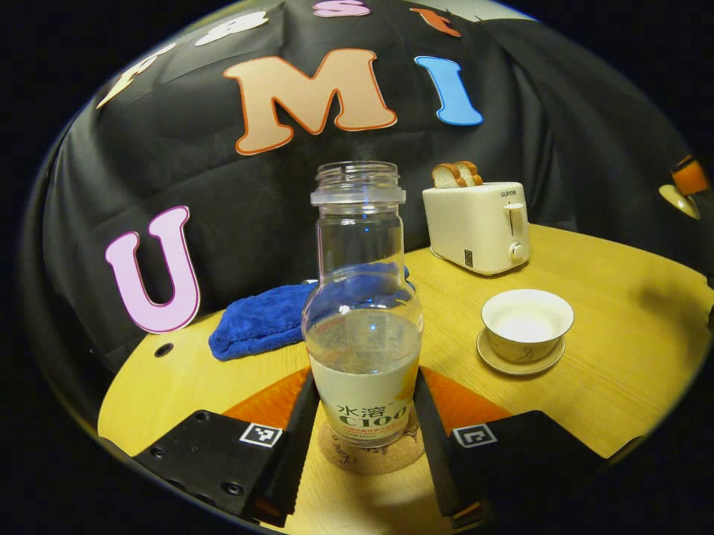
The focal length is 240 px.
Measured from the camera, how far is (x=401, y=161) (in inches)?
18.52

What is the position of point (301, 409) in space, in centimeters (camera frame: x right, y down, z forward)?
(-2.7, 7.6, 9.1)

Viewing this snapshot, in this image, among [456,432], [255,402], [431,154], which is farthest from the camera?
[431,154]

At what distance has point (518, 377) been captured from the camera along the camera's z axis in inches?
6.18

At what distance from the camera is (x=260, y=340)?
11.76 inches

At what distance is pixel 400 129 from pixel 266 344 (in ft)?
1.737

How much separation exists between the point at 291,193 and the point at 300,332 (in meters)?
0.300

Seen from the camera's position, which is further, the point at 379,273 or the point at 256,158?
the point at 256,158

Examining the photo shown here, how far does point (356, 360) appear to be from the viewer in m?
0.094

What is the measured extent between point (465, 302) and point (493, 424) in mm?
258

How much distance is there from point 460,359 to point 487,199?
0.241 meters

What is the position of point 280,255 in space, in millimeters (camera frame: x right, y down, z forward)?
(-160, -28, 481)

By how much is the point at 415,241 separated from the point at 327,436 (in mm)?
492

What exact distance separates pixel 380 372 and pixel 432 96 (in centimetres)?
63.7

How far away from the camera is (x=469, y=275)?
14.62 inches

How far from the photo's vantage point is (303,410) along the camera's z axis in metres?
0.094

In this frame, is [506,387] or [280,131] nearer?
[506,387]

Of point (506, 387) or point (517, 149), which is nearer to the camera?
point (506, 387)

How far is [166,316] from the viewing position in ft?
1.303

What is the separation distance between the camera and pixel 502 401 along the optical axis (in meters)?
0.140

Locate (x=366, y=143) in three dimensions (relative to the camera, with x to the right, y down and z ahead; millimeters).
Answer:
(16, -292, 433)

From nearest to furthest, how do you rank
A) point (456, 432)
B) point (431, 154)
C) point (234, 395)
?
1. point (456, 432)
2. point (234, 395)
3. point (431, 154)

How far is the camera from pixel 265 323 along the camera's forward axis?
32.1 cm
